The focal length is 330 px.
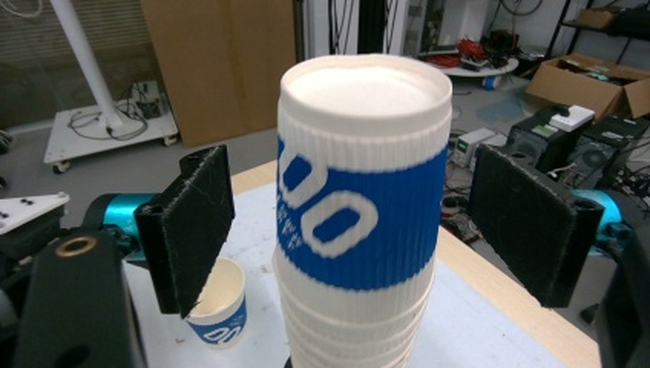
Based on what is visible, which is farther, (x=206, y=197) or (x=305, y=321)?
(x=305, y=321)

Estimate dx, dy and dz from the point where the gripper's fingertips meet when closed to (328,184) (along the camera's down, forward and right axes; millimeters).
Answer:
(-6, -3, -8)

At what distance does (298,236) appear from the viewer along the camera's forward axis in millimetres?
127

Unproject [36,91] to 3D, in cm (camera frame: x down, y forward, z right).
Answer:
(-59.3, 213.0, -186.2)

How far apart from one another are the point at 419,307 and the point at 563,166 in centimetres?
167.1

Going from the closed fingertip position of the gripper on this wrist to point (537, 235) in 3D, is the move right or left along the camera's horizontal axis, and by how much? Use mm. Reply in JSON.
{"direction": "right", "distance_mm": 42}

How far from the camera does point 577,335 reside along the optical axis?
1.356 feet

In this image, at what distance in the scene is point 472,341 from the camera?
15.73 inches

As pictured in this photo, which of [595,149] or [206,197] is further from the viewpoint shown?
[595,149]

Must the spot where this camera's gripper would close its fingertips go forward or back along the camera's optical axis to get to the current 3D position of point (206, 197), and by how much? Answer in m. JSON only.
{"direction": "back", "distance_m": 0.024}

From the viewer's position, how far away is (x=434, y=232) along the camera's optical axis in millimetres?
129

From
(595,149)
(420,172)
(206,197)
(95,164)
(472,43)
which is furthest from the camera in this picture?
(472,43)

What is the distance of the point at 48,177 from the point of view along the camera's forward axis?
5.762 feet

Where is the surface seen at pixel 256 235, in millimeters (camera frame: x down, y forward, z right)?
(85, 544, -111)

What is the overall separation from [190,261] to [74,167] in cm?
220.5

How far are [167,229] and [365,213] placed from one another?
62mm

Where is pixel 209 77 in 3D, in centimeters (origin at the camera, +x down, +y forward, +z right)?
(-58.3, 182.8, -63.7)

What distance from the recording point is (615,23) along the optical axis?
7.061ft

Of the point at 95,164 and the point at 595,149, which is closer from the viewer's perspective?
the point at 595,149

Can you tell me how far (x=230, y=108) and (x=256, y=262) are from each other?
1646 millimetres

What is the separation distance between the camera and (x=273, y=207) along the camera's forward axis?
1.960 feet

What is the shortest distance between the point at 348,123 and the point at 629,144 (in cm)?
173.9

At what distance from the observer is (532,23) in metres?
2.748

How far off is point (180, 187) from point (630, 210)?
0.105 meters

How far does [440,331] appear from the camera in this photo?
1.343 feet

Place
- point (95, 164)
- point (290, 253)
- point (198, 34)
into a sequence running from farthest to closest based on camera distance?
point (95, 164), point (198, 34), point (290, 253)

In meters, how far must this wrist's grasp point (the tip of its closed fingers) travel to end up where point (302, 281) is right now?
0.044
